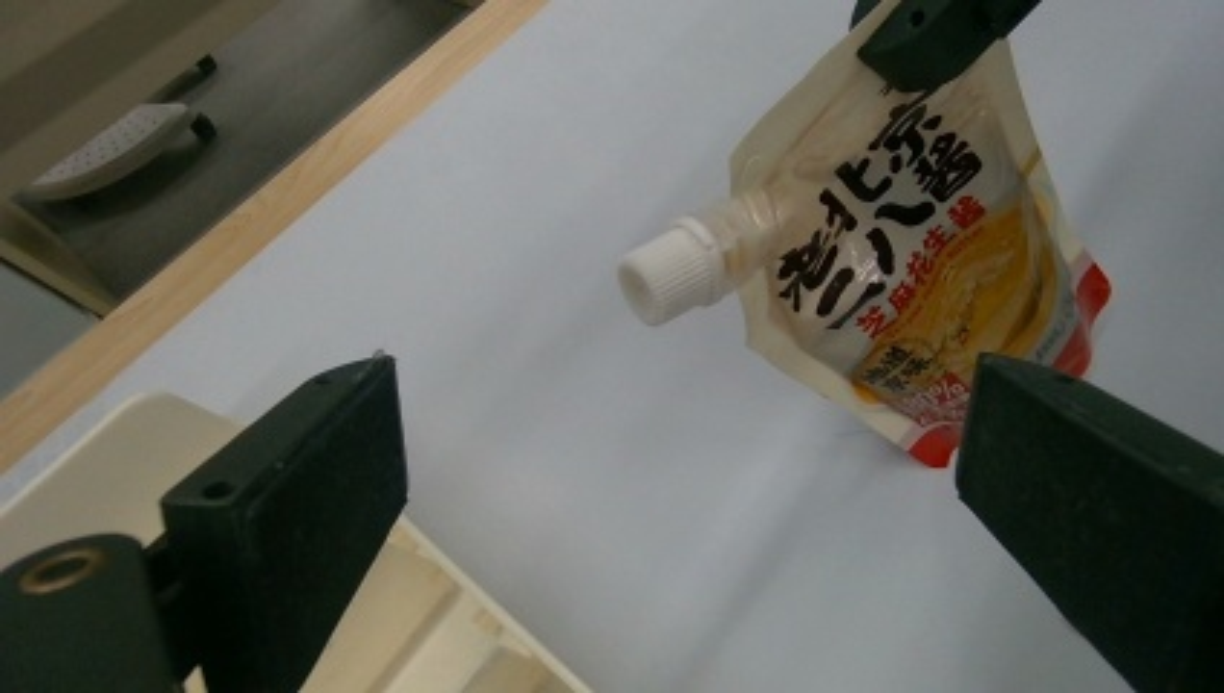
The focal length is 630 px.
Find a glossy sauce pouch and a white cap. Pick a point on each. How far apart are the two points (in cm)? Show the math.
Glossy sauce pouch: at (899, 252), depth ≈ 16.6 cm
White cap: at (674, 272), depth ≈ 14.0 cm
Difference in the image plane ≈ 6.3 cm
Depth difference = 16.6 − 14.0 = 2.6 cm
Total distance = √(difference in the image plane² + depth difference²) = √(6.3² + 2.6²) = 6.8 cm
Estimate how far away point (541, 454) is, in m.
0.264
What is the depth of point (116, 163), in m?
1.389
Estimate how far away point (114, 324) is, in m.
0.397
